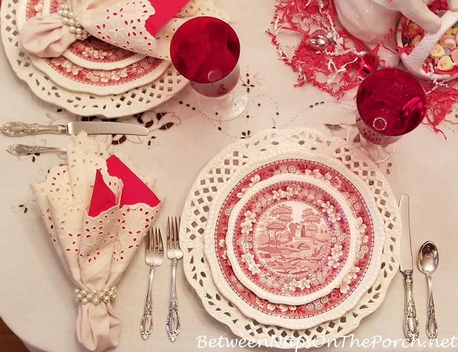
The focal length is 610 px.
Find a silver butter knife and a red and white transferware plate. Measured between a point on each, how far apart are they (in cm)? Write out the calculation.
Silver butter knife: at (408, 271), depth ~ 92.6 cm
Red and white transferware plate: at (362, 248), depth ~ 93.3 cm
Difference across the image ~ 7.7 cm
Depth difference = 93.3 - 92.6 = 0.7 cm
Total distance = sqrt(difference across the image**2 + depth difference**2) = sqrt(7.7**2 + 0.7**2) = 7.7 cm
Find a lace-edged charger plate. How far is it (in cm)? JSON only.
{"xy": [284, 315], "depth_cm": 91.2}
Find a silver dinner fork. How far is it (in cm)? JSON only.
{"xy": [173, 258], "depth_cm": 94.4}
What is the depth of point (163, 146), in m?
1.002
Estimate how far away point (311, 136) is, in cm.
96.1
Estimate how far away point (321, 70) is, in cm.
102.0
